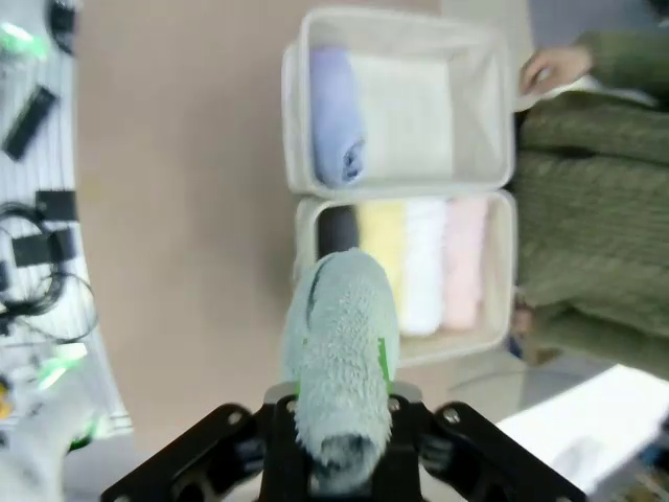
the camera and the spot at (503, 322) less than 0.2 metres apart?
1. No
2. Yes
1. No
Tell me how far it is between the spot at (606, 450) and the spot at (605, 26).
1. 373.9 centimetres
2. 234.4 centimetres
2. 234.4 centimetres
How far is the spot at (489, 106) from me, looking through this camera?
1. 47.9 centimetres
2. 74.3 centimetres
1. 47.9 centimetres
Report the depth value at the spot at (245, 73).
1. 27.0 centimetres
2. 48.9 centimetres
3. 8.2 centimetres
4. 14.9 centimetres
2. 48.9 centimetres
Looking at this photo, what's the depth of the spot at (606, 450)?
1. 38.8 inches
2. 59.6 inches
1. 38.8 inches
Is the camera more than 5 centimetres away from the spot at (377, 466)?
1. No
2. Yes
2. Yes
